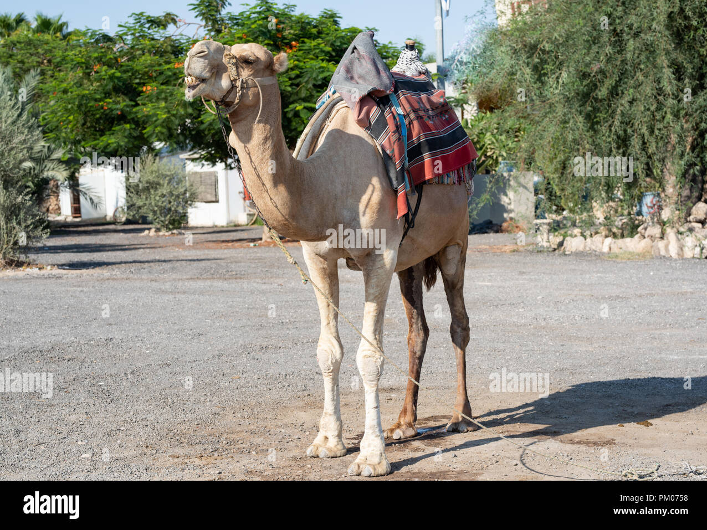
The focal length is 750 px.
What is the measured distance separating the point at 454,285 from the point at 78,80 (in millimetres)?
21172

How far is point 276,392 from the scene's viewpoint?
685 centimetres

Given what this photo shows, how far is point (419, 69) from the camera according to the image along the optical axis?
20.0 ft

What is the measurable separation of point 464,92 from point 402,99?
23688 millimetres

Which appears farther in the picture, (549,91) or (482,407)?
(549,91)

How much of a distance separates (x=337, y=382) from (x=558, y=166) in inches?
568

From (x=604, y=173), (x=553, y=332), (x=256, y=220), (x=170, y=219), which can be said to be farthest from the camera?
(x=256, y=220)

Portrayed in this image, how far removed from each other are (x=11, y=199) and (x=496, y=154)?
16.3m

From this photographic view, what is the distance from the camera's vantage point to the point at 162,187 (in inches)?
1093

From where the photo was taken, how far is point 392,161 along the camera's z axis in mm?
4847

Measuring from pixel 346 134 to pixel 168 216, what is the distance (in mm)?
24858

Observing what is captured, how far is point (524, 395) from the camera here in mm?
6691

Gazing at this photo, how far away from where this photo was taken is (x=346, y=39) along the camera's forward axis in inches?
872

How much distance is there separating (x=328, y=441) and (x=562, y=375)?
315cm

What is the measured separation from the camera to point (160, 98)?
22.0 meters

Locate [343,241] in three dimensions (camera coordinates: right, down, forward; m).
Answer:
(-0.06, -0.15, 4.69)

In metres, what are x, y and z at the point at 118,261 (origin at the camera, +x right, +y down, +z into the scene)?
(-5.94, -0.10, 19.14)

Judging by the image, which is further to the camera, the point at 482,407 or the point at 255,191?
the point at 482,407

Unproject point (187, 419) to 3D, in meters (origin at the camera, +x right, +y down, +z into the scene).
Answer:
(-1.32, 1.22, 5.98)

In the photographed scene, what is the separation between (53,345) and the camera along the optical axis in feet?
29.2

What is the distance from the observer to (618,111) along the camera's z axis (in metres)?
16.9

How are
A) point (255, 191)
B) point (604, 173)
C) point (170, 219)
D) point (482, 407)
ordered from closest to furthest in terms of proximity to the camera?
point (255, 191) → point (482, 407) → point (604, 173) → point (170, 219)

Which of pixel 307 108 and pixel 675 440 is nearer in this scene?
pixel 675 440
